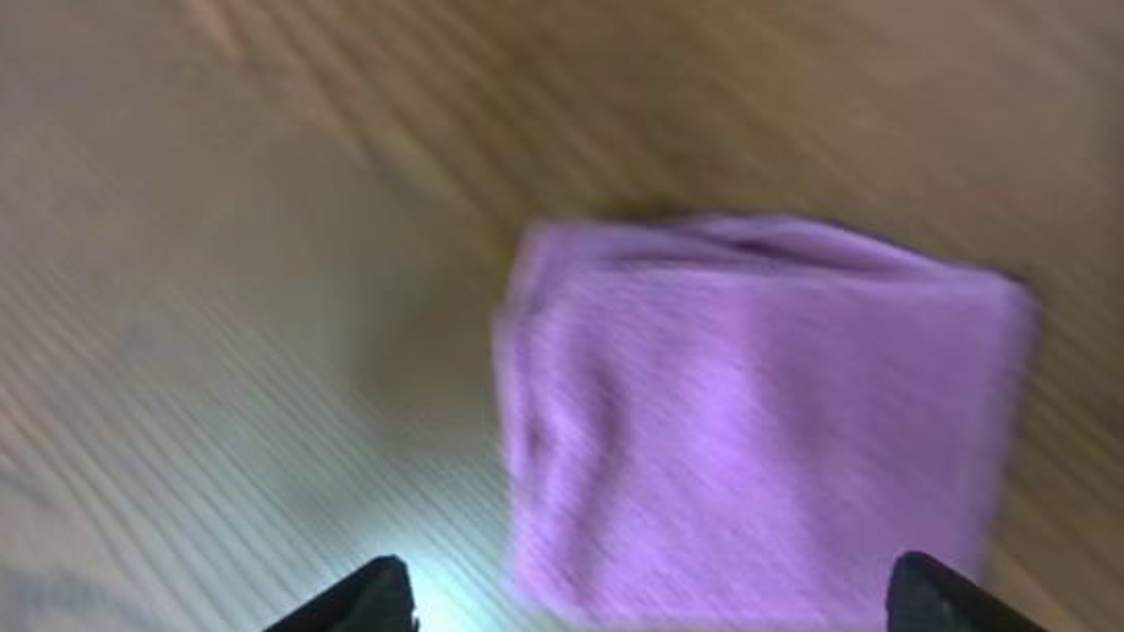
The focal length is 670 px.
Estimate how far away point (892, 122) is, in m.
0.237
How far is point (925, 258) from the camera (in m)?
0.232
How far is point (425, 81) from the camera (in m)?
0.257
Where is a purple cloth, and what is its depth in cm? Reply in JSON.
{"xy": [758, 367], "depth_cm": 20.0}
